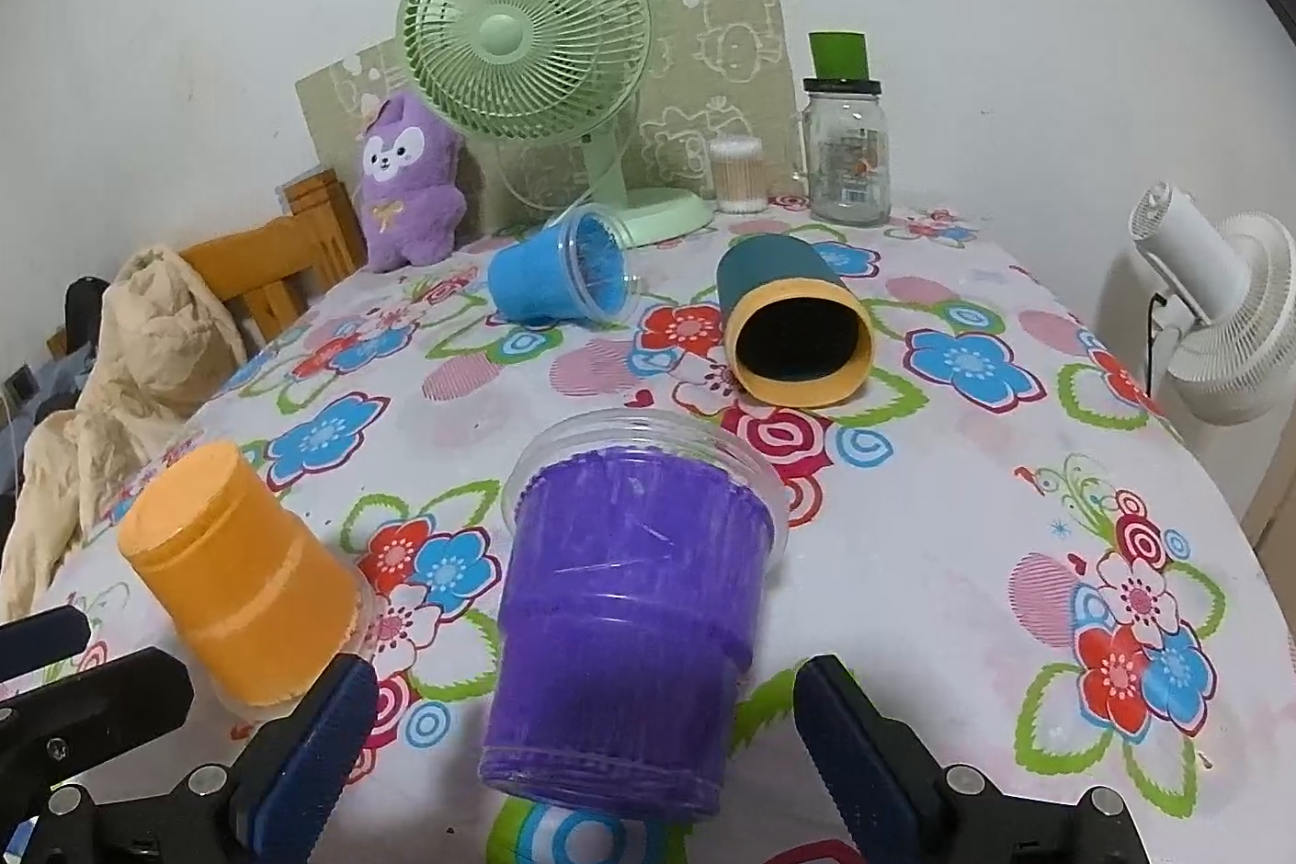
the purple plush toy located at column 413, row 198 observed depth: 20.9 inches
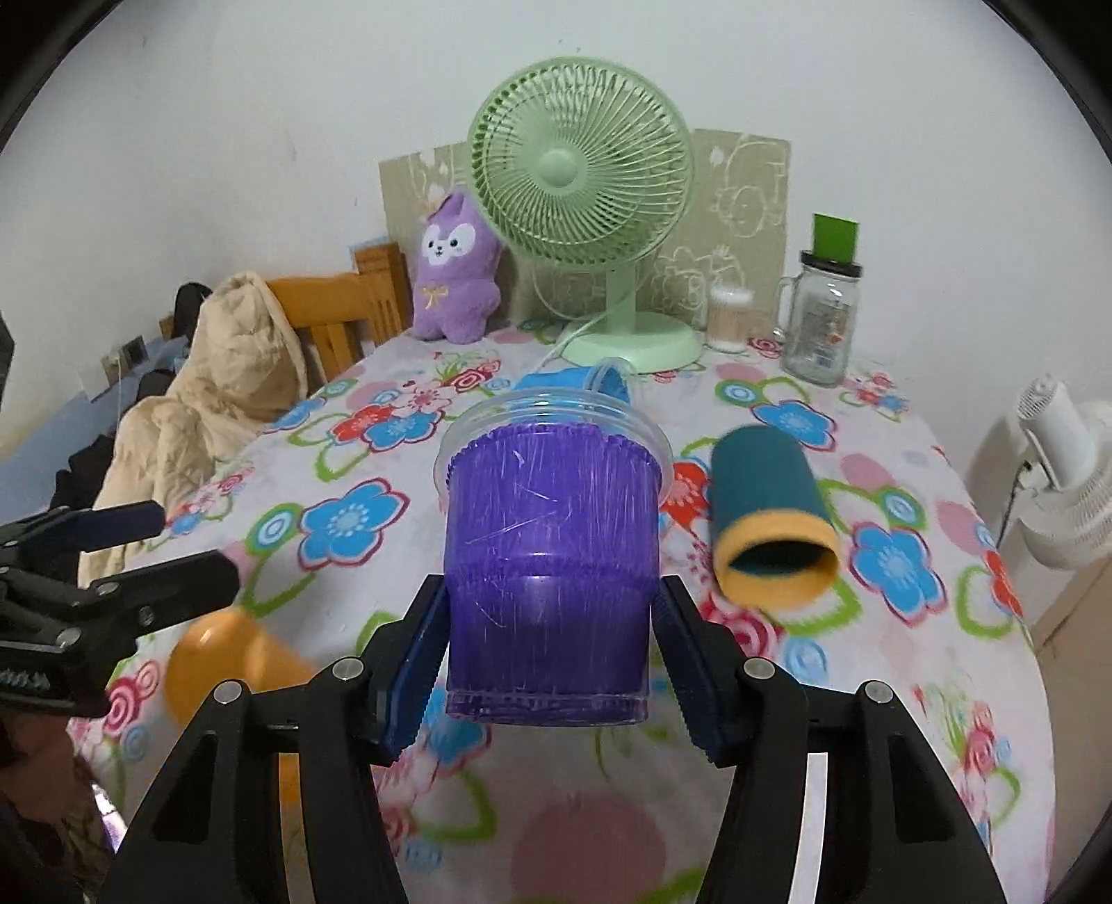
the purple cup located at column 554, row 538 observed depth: 3.8 inches
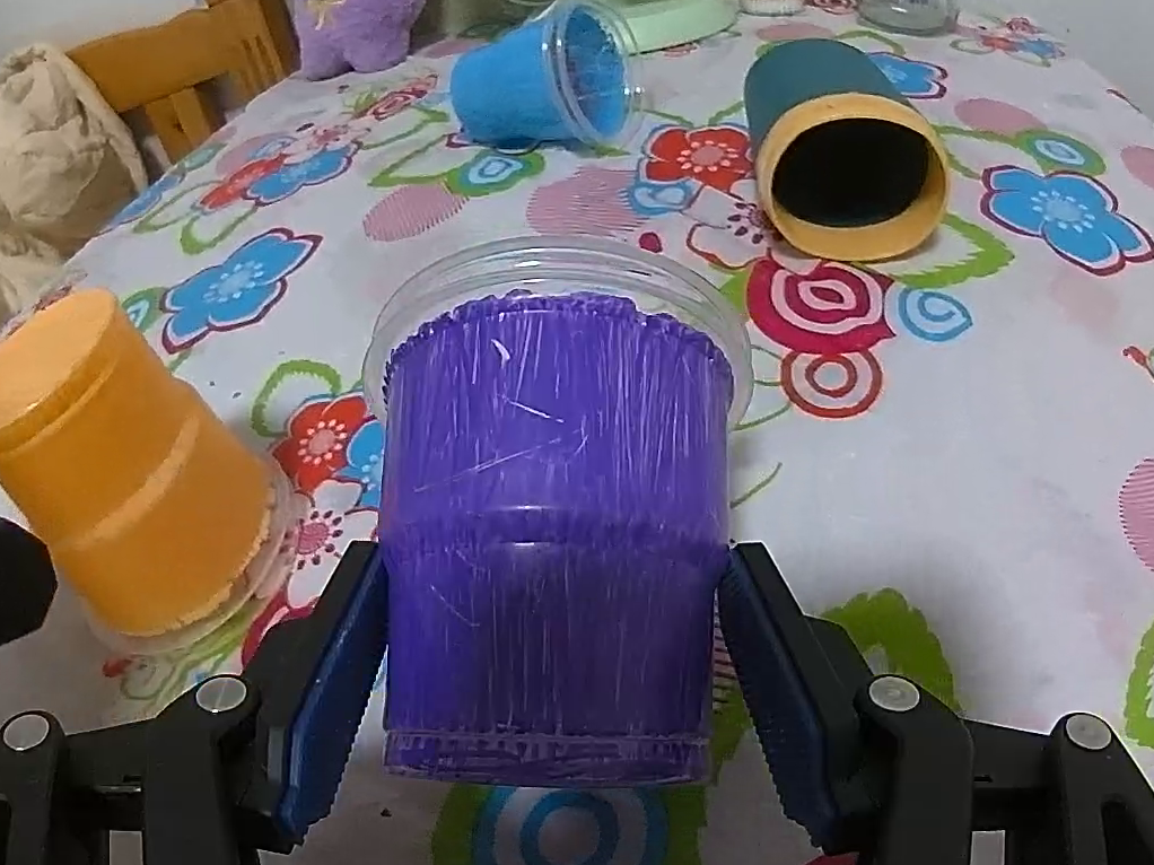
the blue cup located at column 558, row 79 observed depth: 11.4 inches
